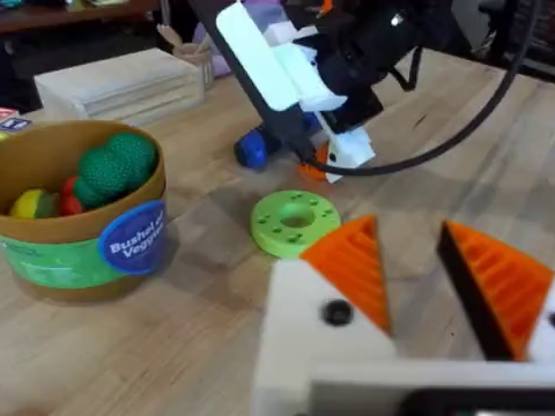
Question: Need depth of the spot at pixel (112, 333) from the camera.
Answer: 33.8 cm

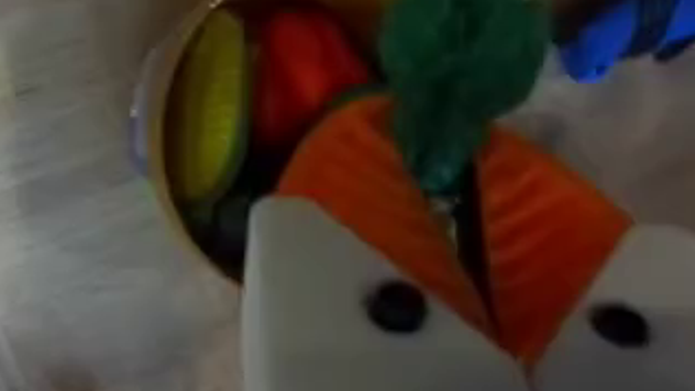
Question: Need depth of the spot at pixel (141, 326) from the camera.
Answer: 38.4 cm

